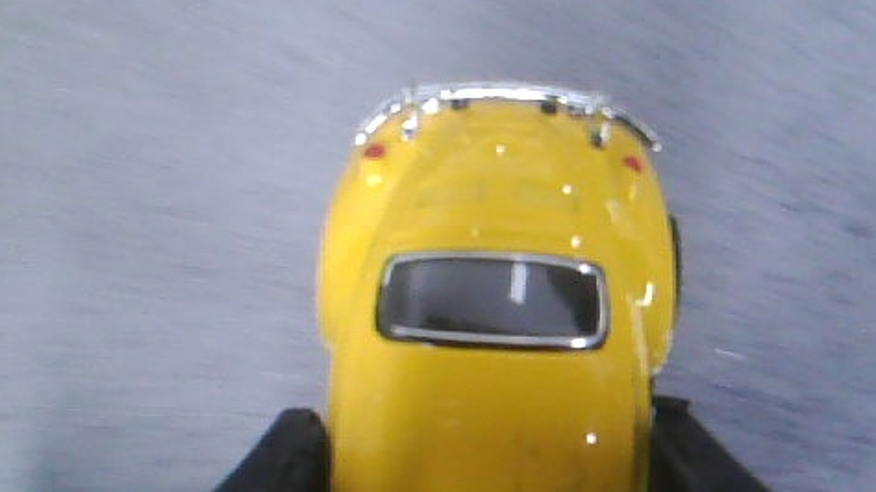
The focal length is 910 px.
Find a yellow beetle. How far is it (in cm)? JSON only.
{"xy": [500, 254], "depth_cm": 10.9}
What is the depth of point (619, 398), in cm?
10.5
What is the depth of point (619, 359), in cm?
10.6
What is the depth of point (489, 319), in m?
0.106
